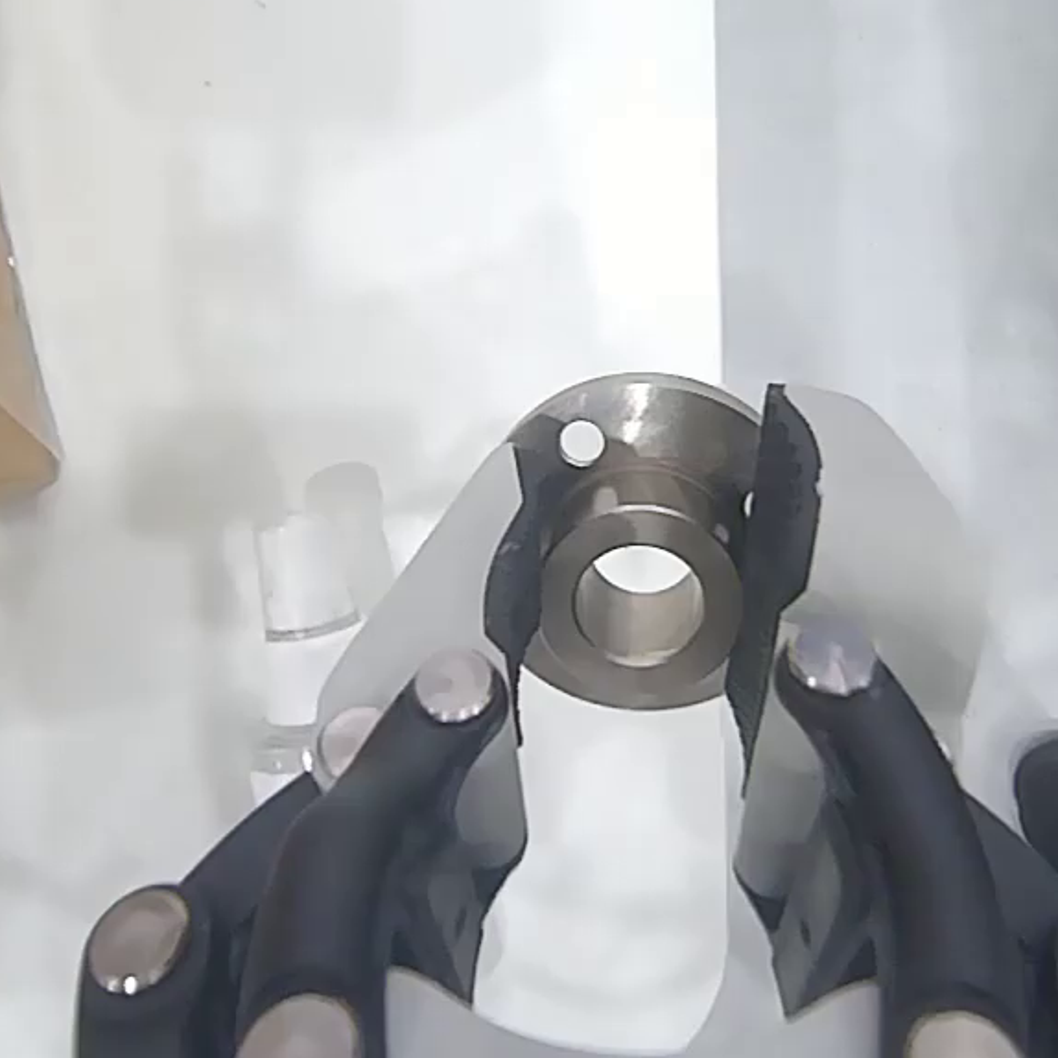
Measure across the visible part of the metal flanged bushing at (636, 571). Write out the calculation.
True span ~ 4.9 cm
Edges: (636, 376), (636, 708)
Span in pixels = 708 - 376 = 332 px
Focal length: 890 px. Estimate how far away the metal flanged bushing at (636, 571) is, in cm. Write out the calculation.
Distance = focal length * true span / span in pixels = 890 * 4.9 / 332 = 13.1 cm
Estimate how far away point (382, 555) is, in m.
0.22
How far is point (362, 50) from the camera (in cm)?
21.0
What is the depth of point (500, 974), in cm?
23.4
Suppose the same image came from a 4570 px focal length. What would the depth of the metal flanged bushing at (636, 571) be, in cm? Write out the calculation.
Distance = focal length * true span / span in pixels = 4570 * 4.9 / 332 = 67.4 cm
